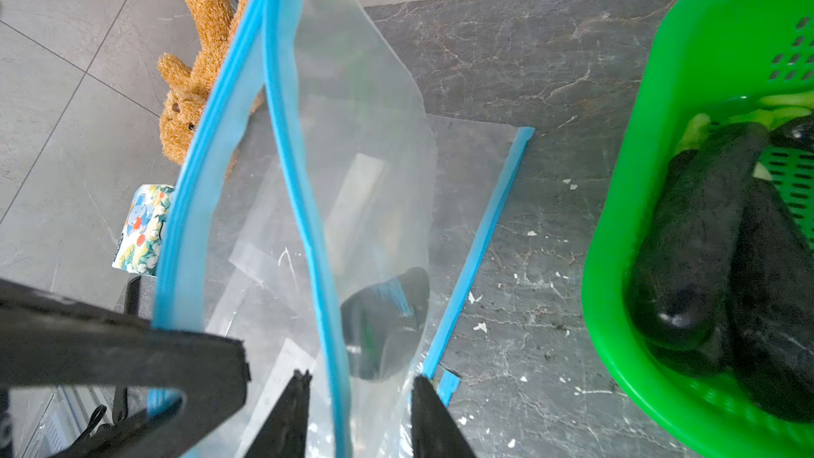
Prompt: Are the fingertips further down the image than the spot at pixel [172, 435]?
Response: No.

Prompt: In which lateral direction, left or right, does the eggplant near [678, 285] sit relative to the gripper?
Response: From what I can see, right.

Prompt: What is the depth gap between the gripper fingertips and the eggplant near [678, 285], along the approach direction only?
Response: Around 2.9 inches to go.

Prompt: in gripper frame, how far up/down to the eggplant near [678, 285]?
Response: It's 0.8 inches down in the gripper's frame.

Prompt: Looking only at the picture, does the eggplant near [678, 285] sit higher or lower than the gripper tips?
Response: The eggplant near [678, 285] is higher in the picture.

